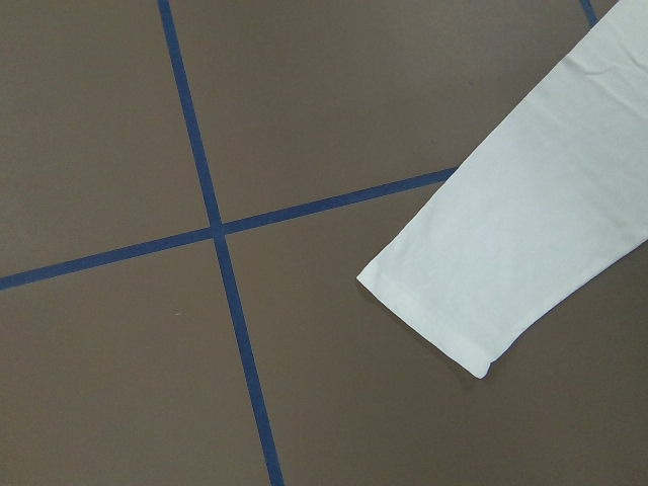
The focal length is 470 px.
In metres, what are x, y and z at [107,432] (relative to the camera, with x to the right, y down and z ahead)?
(-0.168, 0.145, 0.364)

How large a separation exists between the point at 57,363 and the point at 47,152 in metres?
0.178

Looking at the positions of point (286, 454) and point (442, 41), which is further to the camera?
point (442, 41)

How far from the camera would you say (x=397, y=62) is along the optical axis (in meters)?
0.438

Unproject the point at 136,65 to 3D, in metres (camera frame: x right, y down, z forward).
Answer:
(-0.169, -0.162, 0.422)

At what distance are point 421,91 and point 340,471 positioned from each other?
33.5cm

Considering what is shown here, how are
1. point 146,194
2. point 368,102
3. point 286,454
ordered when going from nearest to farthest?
point 286,454 < point 146,194 < point 368,102

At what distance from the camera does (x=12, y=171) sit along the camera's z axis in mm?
398

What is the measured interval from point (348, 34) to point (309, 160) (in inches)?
5.10

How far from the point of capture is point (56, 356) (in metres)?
0.372

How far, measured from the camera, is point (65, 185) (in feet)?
1.306

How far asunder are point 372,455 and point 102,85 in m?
0.389

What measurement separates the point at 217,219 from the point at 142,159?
8.4 centimetres

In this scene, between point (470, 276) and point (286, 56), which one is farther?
point (286, 56)

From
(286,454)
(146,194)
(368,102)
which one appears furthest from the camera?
(368,102)

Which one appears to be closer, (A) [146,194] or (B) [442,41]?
(A) [146,194]

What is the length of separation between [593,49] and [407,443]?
0.406m

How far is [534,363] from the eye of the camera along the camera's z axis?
1.293 feet

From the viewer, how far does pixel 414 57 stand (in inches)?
17.34

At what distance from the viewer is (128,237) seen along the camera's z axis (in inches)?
15.48

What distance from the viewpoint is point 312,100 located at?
1.397 ft

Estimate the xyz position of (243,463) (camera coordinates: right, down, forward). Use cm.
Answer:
(-6.3, 16.9, 36.6)

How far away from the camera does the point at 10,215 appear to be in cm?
39.1
